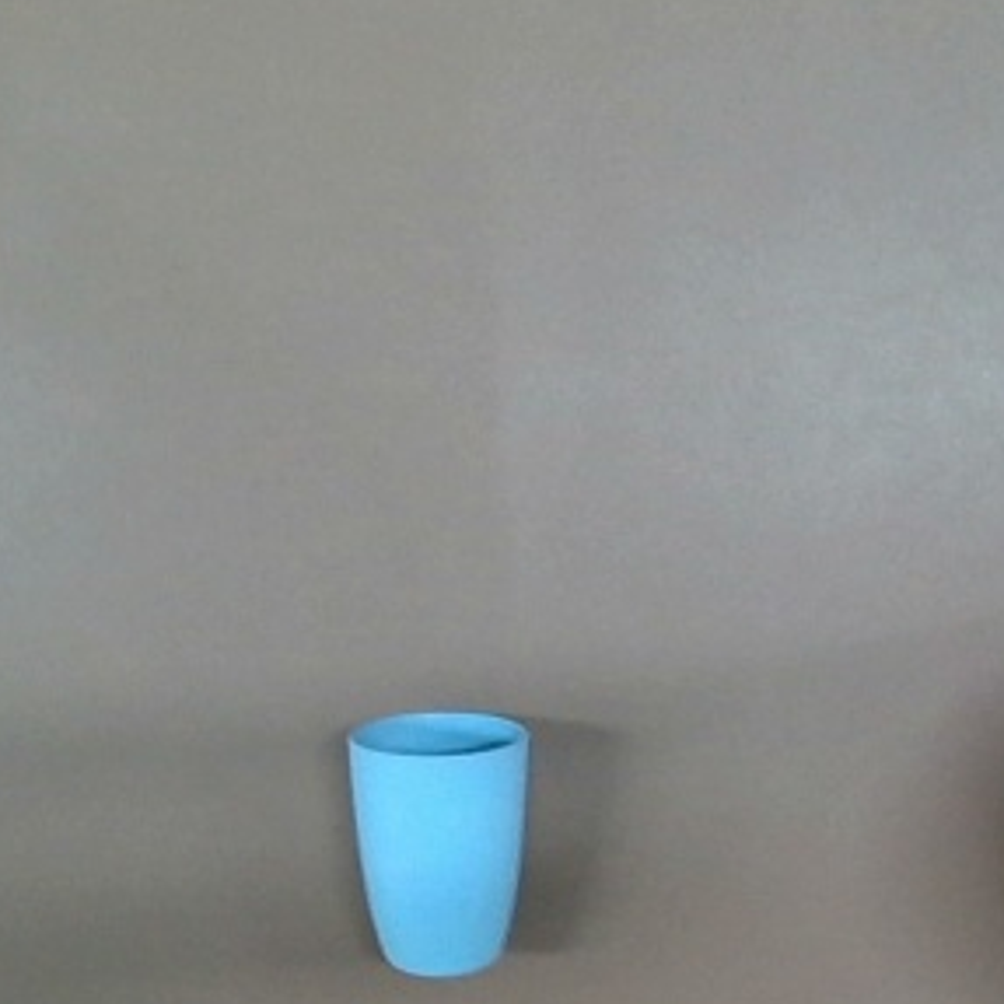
How far should the jaws open to grab the light-blue cup? Measure in cm. No need to be exact. Answer in a sentence.
=> To grasp the light-blue cup, the gripper must open about 7 cm.
Estimate the physical length of the light-blue cup from the picture. Measure in cm. No need to be exact. Answer in a sentence.
=> The longest side of the light-blue cup is approximately 12 cm.
Find the distance between the light-blue cup and the camera. Measure in cm. No need to be exact. Answer in a sentence.
=> The image puts the light-blue cup at a depth of 59 cm.
